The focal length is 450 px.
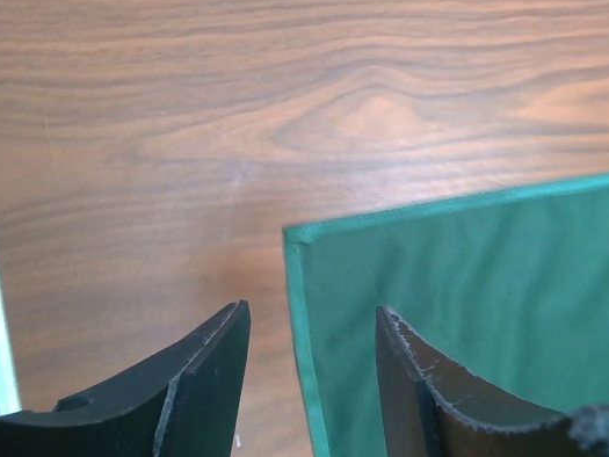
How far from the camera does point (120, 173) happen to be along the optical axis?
22.8cm

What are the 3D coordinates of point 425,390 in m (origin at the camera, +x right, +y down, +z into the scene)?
(0.022, 0.029, 0.078)

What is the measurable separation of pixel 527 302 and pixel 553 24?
0.523 feet

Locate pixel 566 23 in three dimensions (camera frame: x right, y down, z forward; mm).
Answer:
(150, -117, 249)

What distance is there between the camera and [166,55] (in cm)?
22.8

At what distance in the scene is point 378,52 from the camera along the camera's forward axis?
23.9 centimetres

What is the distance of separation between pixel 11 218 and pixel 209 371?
0.580 feet

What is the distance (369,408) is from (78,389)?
0.493 feet

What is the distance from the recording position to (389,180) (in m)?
0.242

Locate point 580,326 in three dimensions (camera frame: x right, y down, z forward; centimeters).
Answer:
(16.5, 5.9, 25.6)

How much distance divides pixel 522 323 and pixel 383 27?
0.183 metres

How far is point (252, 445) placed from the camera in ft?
0.784

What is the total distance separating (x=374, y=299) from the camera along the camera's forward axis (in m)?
0.243

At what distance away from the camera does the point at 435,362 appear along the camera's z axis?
0.093 m

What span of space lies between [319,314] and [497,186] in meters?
0.123

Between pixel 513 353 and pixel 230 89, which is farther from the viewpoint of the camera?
pixel 513 353

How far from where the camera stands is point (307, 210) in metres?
0.238

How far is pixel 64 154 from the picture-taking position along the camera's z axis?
0.225 m

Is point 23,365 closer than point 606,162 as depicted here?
Yes

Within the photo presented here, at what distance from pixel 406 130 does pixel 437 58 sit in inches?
1.70
